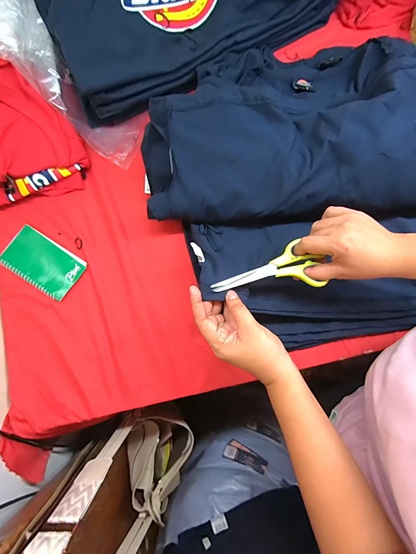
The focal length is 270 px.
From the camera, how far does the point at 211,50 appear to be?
50.3cm

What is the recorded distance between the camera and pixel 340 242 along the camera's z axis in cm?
35.3

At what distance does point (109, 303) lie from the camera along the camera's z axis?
48.3 cm

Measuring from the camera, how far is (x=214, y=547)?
576 mm

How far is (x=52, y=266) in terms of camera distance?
19.05 inches

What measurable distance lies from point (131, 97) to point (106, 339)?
0.428 m

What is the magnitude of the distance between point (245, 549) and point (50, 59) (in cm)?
101.7

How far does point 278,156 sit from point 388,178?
17.5 cm

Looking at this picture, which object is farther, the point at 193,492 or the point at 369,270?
the point at 193,492

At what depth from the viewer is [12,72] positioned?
0.436 metres

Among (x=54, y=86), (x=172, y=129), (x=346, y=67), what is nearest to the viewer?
(x=172, y=129)

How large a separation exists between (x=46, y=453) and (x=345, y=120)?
78.2cm

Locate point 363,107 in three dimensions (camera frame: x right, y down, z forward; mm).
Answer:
(225, -246, 394)

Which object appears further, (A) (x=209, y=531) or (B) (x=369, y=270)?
(A) (x=209, y=531)

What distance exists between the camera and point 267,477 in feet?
2.405

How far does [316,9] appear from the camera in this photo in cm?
52.8

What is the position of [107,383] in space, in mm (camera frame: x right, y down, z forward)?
(-171, 181, 462)

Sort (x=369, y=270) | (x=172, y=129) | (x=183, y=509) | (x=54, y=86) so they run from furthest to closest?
(x=183, y=509)
(x=54, y=86)
(x=172, y=129)
(x=369, y=270)

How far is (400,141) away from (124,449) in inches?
32.40

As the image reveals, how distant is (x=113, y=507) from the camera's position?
534 millimetres

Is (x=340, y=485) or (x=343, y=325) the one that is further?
(x=343, y=325)

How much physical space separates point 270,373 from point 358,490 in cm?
14.6

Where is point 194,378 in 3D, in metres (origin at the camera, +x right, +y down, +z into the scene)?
(-0.024, 0.177, 0.472)
